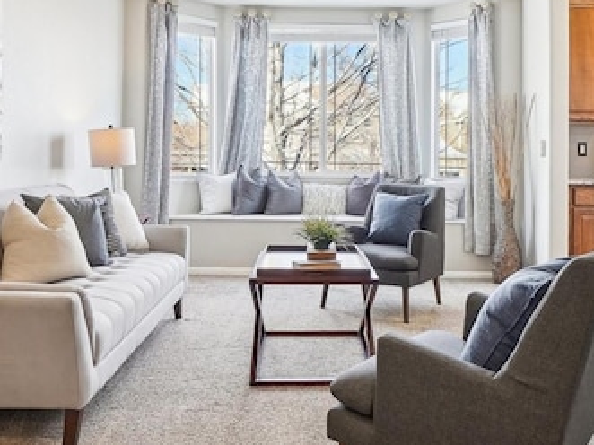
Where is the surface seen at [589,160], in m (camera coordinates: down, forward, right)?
(-0.55, 5.37, 2.59)

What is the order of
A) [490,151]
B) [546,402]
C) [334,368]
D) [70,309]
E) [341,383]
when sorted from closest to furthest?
[546,402], [341,383], [70,309], [334,368], [490,151]

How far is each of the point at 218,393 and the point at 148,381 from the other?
0.40 m

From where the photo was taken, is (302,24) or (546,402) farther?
(302,24)

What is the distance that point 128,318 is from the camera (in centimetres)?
297

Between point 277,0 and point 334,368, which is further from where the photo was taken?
point 277,0

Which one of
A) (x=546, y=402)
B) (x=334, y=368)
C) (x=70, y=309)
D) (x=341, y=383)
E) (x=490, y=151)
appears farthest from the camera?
(x=490, y=151)

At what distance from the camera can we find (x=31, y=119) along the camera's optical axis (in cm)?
396

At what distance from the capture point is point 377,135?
636cm

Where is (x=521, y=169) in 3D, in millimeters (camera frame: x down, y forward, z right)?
(-467, 5346, 1966)

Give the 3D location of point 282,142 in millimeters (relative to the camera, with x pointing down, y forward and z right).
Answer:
(-840, 6463, -142)

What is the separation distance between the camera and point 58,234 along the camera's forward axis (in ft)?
10.4

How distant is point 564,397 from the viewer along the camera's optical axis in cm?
161

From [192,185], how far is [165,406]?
3.56 meters

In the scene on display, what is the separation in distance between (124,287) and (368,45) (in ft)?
13.5

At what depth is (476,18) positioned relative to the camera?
17.7ft

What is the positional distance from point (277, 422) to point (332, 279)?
78cm

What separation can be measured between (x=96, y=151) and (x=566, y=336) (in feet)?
12.4

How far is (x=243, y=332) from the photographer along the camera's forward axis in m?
4.00

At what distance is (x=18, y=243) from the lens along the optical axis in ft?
10.1

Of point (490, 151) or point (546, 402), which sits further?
point (490, 151)

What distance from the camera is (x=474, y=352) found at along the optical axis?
1.87m

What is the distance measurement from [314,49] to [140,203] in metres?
2.36
